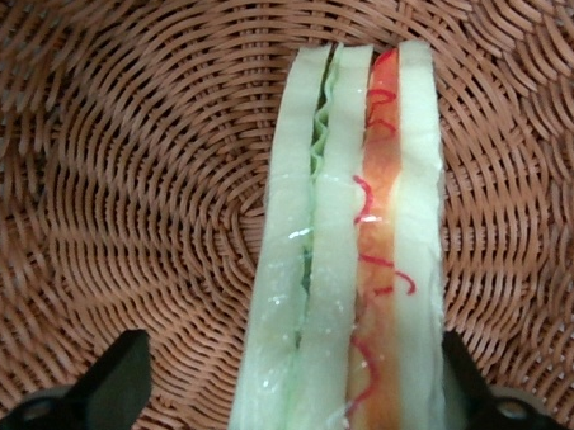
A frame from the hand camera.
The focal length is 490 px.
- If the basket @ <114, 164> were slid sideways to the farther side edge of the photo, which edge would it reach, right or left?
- right
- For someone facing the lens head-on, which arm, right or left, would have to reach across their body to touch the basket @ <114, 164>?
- left
